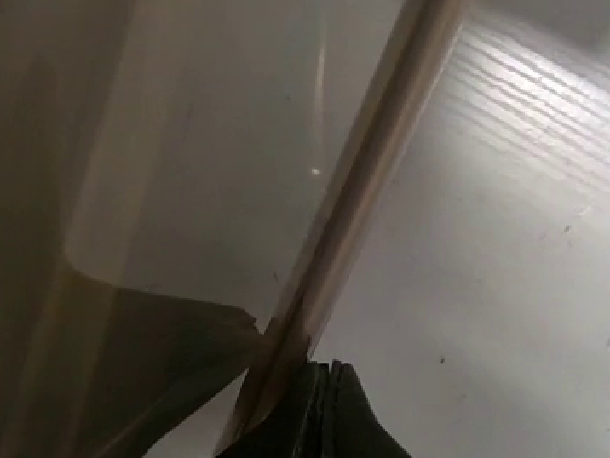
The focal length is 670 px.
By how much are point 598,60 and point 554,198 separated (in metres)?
0.05

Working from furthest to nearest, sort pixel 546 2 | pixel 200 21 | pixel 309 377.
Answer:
1. pixel 200 21
2. pixel 546 2
3. pixel 309 377

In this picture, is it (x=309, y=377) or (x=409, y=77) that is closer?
(x=309, y=377)

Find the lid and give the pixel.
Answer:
[188, 108]

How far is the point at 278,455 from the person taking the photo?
9.0 centimetres

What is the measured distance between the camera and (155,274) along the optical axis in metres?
0.27

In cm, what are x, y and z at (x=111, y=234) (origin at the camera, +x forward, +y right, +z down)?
(26.7, -7.5, 0.3)

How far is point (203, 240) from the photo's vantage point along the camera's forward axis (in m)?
0.26

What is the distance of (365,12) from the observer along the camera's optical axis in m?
0.24

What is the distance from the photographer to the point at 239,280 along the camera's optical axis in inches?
10.32

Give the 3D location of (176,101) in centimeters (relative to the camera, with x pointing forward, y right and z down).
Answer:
(25.5, -4.6, -4.6)

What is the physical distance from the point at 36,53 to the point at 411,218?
0.14m

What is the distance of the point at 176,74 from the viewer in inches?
9.96

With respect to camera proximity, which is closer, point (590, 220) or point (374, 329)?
point (590, 220)

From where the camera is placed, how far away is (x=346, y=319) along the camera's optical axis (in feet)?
0.83

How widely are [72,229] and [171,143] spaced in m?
0.05

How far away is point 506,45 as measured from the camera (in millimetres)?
227

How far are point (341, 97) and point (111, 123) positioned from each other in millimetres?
86
